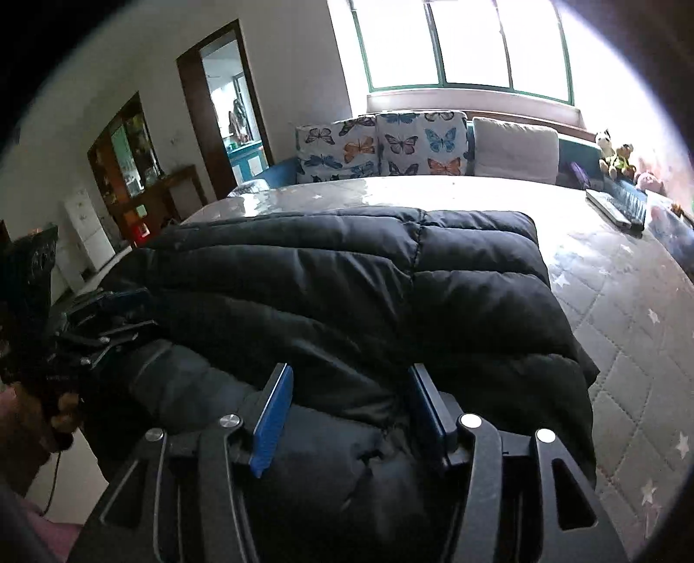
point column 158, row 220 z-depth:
2.77 m
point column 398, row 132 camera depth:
1.54 m
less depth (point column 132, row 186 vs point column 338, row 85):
point column 338, row 85
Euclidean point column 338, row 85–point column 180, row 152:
2.08 m
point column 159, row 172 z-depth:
2.60 m
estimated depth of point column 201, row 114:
2.10 m
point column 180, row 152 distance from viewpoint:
2.39 m
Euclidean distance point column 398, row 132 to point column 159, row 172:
3.06 m
